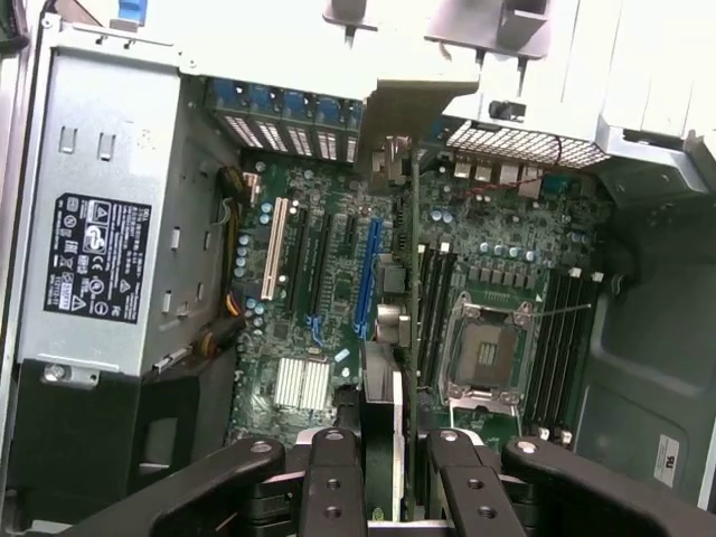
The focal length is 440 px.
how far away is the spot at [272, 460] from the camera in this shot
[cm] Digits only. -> 9.6
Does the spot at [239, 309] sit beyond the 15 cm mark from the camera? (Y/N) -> Y
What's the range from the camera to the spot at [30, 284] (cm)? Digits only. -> 23.2
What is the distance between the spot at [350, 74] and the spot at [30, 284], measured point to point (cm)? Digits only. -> 20.3
